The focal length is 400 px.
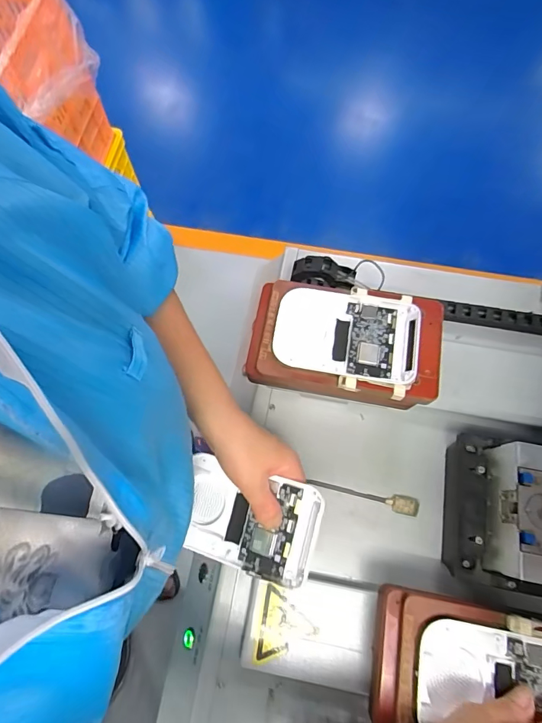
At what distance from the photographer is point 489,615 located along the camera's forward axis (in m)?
0.386

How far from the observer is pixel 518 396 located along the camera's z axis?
51.5cm

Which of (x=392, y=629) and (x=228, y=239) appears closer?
(x=392, y=629)

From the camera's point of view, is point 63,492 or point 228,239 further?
point 228,239

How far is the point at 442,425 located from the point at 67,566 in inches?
18.10

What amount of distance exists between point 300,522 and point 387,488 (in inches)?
6.08

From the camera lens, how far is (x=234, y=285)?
6.056ft

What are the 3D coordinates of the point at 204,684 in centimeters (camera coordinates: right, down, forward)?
(-7.2, 34.8, 43.5)

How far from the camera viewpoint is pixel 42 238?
209 millimetres

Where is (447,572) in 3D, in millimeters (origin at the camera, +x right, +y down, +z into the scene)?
(203, 244, 466)

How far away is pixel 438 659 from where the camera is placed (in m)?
0.369

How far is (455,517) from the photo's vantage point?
0.453 metres

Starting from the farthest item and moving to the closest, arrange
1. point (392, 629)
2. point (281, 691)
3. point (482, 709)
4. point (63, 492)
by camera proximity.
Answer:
point (281, 691)
point (392, 629)
point (482, 709)
point (63, 492)

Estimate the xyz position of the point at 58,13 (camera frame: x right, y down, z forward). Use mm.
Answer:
(-545, -892, 1035)

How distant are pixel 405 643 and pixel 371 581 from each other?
0.294 feet

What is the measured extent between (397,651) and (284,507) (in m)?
0.165

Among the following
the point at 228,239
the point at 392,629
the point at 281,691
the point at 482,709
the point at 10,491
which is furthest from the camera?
the point at 228,239

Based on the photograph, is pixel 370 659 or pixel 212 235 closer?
pixel 370 659

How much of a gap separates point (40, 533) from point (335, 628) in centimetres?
36.2

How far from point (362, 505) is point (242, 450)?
19.8 cm

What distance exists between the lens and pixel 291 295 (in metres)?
0.475

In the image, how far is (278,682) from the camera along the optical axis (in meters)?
0.439

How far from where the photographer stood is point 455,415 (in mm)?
533
